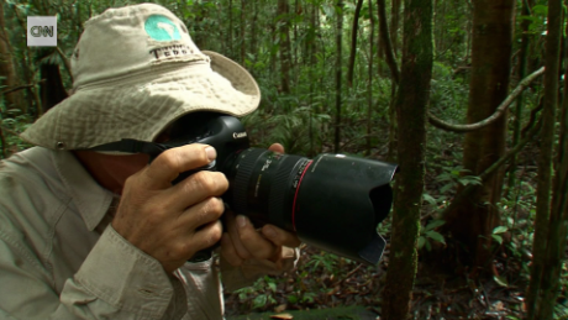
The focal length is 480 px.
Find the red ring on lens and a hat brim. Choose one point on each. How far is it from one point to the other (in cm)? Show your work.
Red ring on lens: pixel (296, 197), depth ≈ 56.7 cm
Hat brim: pixel (146, 103), depth ≈ 57.3 cm
Gap in the image plane ≈ 20.9 cm
Depth gap = 57.3 − 56.7 = 0.6 cm
Distance = √(gap in the image plane² + depth gap²) = √(20.9² + 0.6²) = 20.9 cm
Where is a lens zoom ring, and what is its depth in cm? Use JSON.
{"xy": [283, 193], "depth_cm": 58.1}
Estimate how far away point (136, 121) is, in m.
0.584
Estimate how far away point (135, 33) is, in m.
0.597
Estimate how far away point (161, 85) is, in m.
0.585
